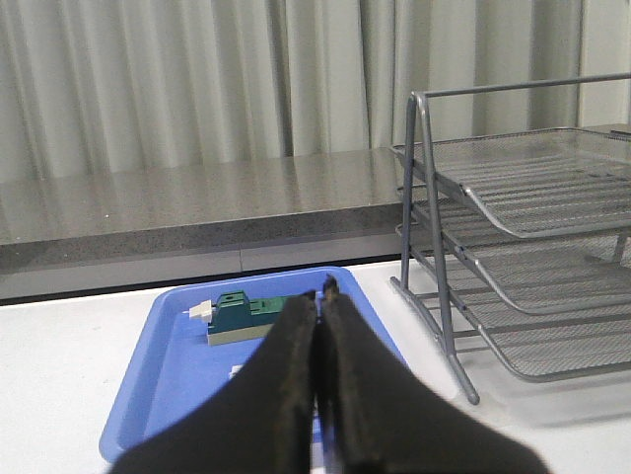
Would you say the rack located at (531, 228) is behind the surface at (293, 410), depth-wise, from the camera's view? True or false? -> True
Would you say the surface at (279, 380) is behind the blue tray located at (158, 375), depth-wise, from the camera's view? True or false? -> False
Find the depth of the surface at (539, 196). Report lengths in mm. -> ~489 millimetres
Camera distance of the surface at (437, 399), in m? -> ~0.074 metres
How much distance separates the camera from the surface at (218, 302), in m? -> ~0.565 metres
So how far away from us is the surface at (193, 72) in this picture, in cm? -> ~128.1 centimetres
